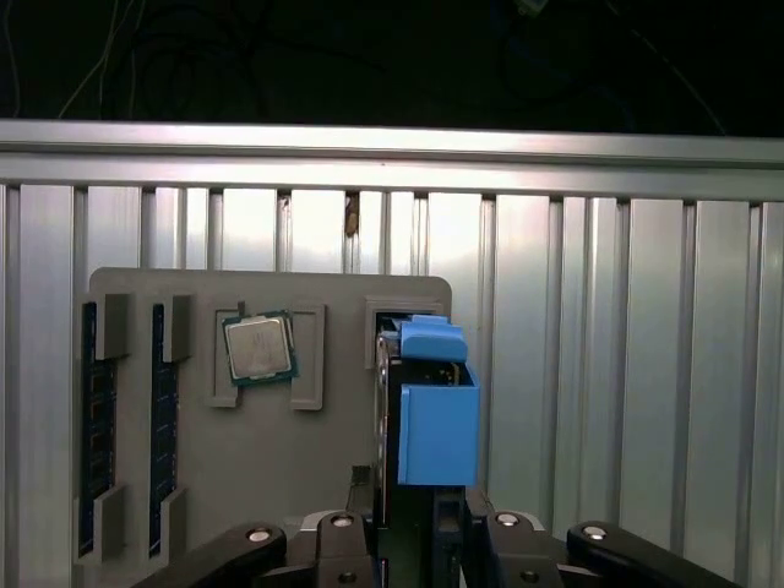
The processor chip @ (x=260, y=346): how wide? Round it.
~0.04 meters
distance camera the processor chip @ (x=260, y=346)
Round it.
~0.26 meters
